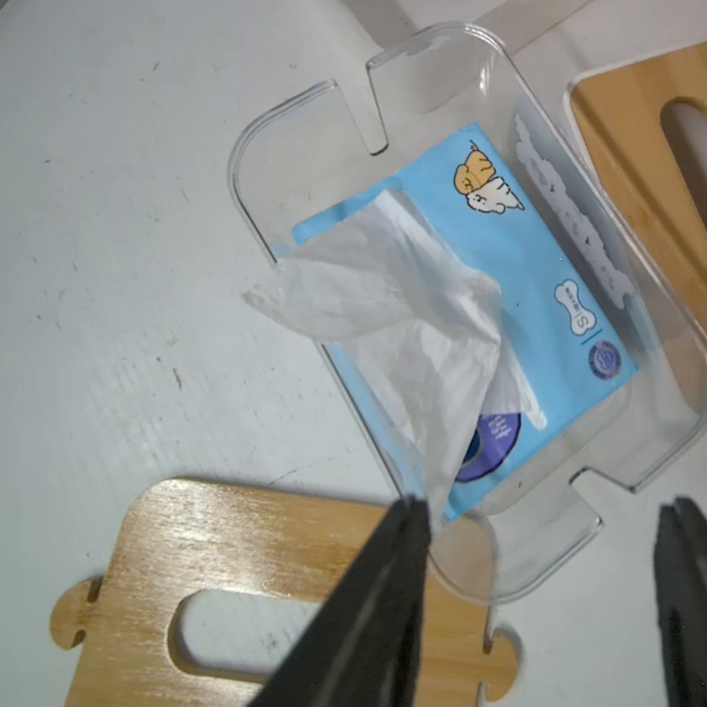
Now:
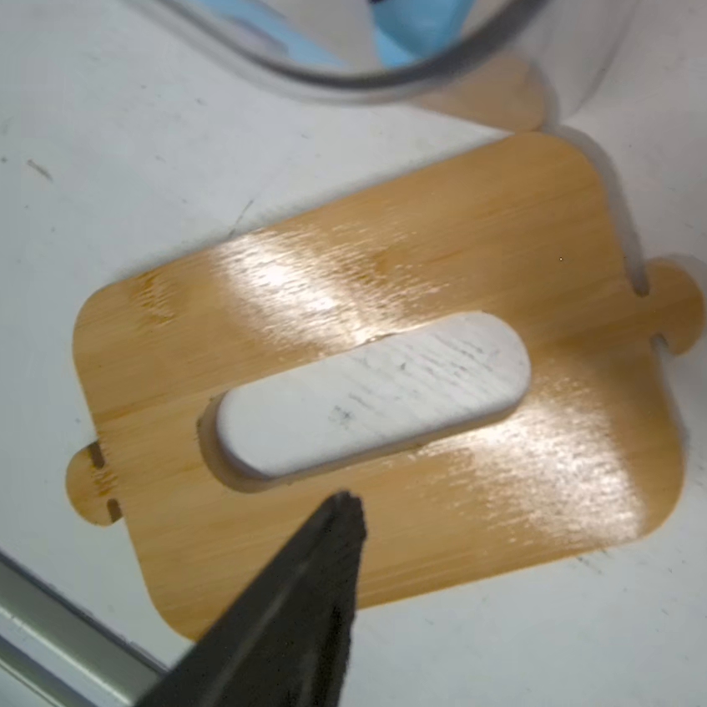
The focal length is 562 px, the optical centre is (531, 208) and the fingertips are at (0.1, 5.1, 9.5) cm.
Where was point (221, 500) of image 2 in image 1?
[160, 665]
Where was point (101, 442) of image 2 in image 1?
[104, 583]
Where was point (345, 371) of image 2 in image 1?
[289, 612]
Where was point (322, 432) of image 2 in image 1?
[251, 648]
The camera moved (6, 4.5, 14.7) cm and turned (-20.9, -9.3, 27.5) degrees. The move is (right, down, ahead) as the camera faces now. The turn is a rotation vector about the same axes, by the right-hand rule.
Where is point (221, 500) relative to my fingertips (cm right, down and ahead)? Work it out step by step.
Same point in image 1: (160, 665)
Lens distortion: small, but non-square pixels can throw off triangulation
Estimated depth ≈ 17.4 cm
Right of the camera ≈ -9.6 cm
Down from the camera ≈ 8.5 cm
Offset = (right, down, depth) - fingertips = (-9.6, 8.5, 17.4) - (0.1, 5.1, 9.5) = (-9.7, 3.4, 7.9) cm
Is that point where the fingertips would close? no
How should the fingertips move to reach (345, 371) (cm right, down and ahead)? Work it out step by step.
Same point in image 1: (289, 612)
Lens distortion: small, but non-square pixels can throw off triangulation
Estimated depth ≈ 17.2 cm
Right of the camera ≈ -5.7 cm
Down from the camera ≈ 4.7 cm
Offset = (right, down, depth) - fingertips = (-5.7, 4.7, 17.2) - (0.1, 5.1, 9.5) = (-5.8, -0.4, 7.7) cm
Is that point where the fingertips would close? no
